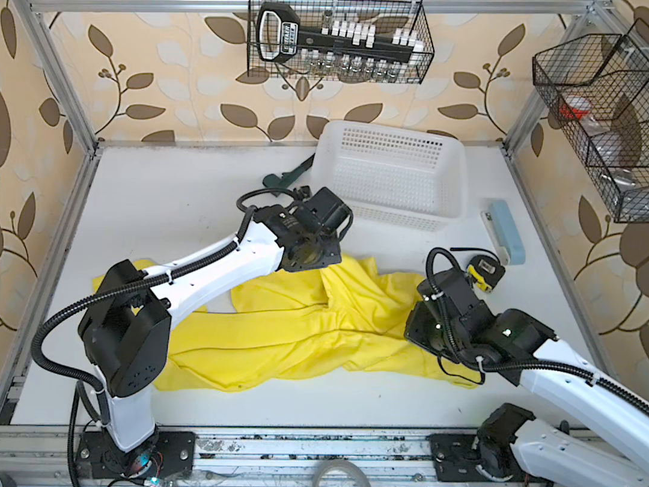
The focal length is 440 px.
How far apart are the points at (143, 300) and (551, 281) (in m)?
0.902
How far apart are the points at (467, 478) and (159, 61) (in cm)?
104.2
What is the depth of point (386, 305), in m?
0.832
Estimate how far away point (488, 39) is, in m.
1.022
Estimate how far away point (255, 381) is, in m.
0.835
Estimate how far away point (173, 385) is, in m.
0.813
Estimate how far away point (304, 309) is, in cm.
89.7
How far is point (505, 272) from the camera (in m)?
0.966
